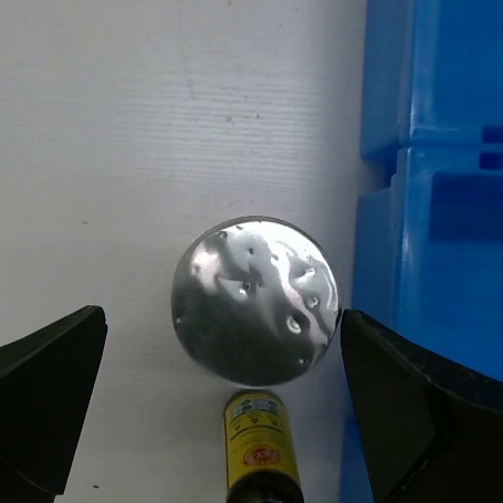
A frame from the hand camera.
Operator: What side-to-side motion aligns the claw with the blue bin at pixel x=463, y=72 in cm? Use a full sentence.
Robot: The left/right displacement of the blue bin at pixel x=463, y=72 relative to the tool tip is 15.1 cm to the right.
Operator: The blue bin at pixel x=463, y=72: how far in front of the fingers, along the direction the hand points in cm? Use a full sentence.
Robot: The blue bin at pixel x=463, y=72 lies ahead of the gripper tips, along the gripper axis, by 19.4 cm.
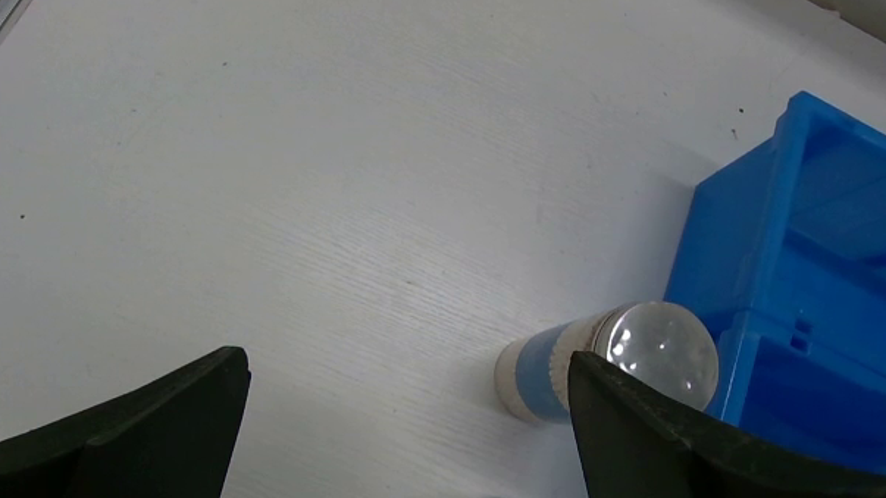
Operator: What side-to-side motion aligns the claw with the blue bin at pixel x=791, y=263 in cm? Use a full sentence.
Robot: The left/right displacement of the blue bin at pixel x=791, y=263 relative to the tool tip is 29.9 cm to the right.
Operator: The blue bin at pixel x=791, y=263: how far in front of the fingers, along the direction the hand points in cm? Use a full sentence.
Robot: The blue bin at pixel x=791, y=263 lies ahead of the gripper tips, along the gripper axis, by 23.4 cm.
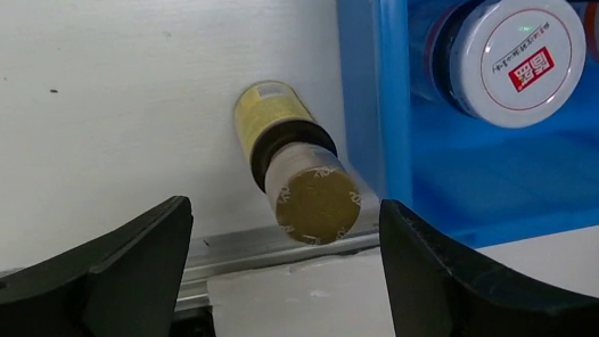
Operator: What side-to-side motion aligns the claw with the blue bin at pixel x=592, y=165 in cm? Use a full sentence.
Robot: The left/right displacement of the blue bin relative to the tool tip is 17.9 cm to the right.
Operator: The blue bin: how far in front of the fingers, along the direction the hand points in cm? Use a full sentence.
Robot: The blue bin lies ahead of the gripper tips, along the gripper axis, by 8.2 cm.
